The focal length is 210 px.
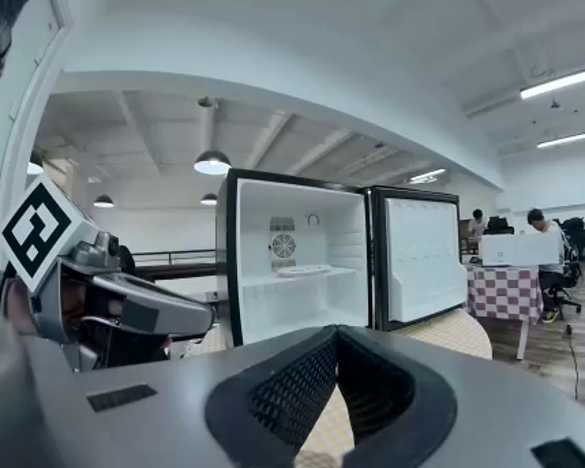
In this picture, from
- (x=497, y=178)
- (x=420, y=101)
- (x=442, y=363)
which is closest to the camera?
(x=442, y=363)

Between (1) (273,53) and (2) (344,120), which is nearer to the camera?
(1) (273,53)

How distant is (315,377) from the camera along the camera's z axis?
8.6 centimetres

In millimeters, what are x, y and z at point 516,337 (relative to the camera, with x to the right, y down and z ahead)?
(1689, 865, 920)

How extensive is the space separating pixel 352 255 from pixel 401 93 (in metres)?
2.308

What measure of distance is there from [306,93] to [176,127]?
9.308 ft

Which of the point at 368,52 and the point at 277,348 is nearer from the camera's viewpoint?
the point at 277,348

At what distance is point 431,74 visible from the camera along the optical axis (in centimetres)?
204.4

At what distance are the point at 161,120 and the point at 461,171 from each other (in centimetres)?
495.4

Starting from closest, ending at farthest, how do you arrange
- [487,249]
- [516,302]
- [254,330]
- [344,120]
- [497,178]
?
[254,330]
[516,302]
[487,249]
[344,120]
[497,178]

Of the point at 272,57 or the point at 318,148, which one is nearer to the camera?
the point at 272,57

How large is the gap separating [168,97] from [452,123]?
4.204m

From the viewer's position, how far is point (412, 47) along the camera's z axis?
1.703 m

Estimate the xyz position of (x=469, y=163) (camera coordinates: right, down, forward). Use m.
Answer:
(2.842, -1.184, 2.458)

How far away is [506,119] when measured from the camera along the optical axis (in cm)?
227.0

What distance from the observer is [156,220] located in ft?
13.517

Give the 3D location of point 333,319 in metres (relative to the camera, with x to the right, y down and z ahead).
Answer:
(0.129, 0.291, 0.655)

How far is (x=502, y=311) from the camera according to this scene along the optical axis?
38.14 inches

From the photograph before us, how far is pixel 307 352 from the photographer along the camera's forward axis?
0.277ft

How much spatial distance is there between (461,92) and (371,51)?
193.4cm

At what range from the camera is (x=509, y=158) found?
294.6 centimetres

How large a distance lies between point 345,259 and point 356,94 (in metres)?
1.662

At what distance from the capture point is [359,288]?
24.51 inches
